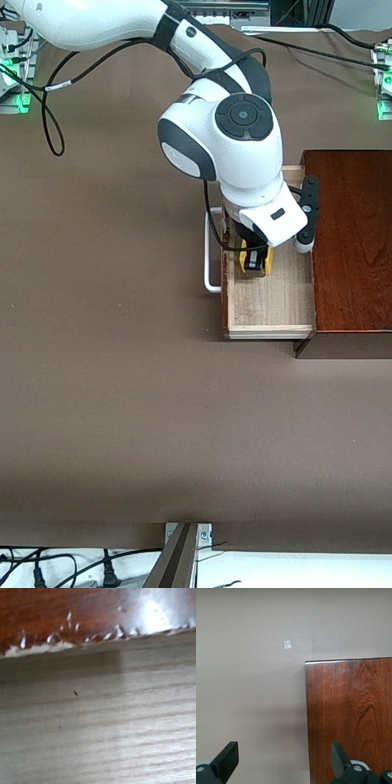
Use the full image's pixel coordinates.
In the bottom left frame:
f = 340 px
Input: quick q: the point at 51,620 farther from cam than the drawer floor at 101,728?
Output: no
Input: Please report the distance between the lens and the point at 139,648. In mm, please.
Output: The camera is 204 mm from the point at 139,648.
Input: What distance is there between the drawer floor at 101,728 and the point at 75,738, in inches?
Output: Roughly 0.6 in in a straight line.
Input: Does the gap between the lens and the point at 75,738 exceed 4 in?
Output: yes
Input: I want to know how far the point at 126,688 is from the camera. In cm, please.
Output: 20.2 cm from the camera.
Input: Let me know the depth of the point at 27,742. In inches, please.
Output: Approximately 7.7 in.
